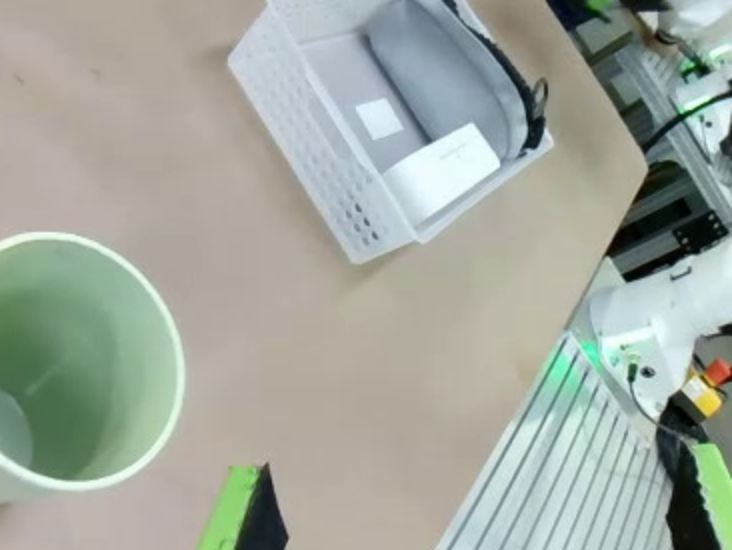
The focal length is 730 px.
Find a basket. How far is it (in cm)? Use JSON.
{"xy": [305, 107], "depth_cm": 51.5}
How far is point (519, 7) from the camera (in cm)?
100.5
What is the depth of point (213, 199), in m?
0.485
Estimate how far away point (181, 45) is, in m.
0.516
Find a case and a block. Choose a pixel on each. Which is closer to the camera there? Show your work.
Case: pixel (441, 63), depth ~ 66.0 cm
Block: pixel (441, 169), depth ~ 56.6 cm
Depths: 56.6 < 66.0
Answer: block
